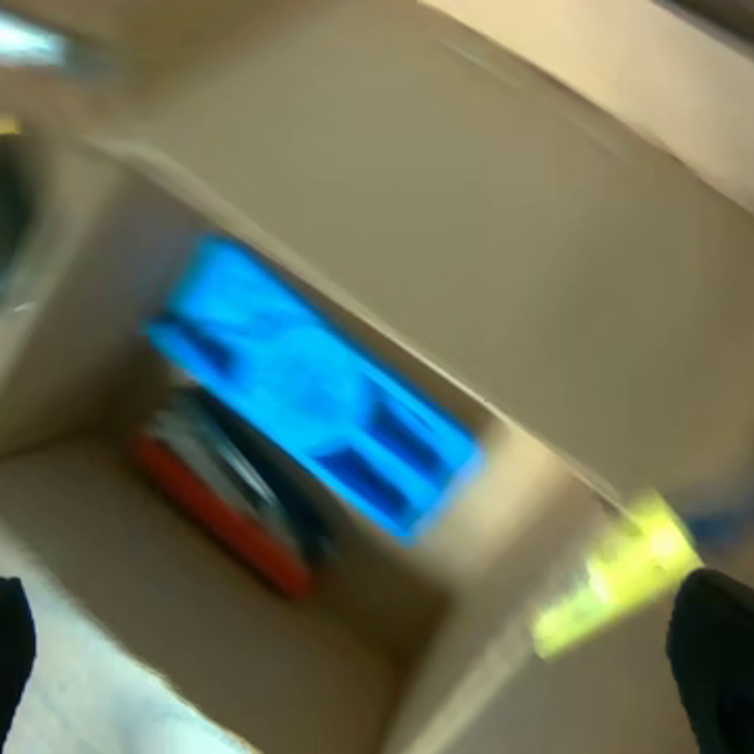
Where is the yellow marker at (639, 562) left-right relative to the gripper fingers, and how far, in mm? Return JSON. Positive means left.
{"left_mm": -81}
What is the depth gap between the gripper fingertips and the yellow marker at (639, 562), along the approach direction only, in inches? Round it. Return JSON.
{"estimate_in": 3}
